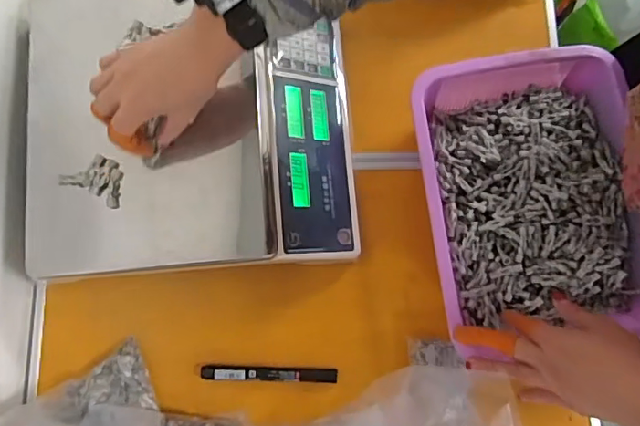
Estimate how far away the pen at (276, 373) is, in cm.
54.4
